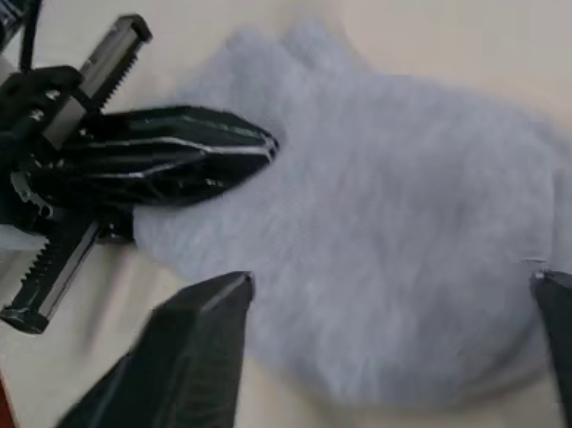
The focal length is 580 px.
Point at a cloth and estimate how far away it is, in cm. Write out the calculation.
Position in the image: (411, 205)
Edge pixels: (312, 389), (435, 84)
Size in the image = sqrt((435 - 312)**2 + (389 - 84)**2) = 329 px
Physical size ~ 8.1 cm
Distance = focal length * physical size / size in the image = 580 * 8.1 / 329 = 14.3 cm
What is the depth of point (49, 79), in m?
0.20
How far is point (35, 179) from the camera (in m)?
0.19
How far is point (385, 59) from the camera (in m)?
0.19
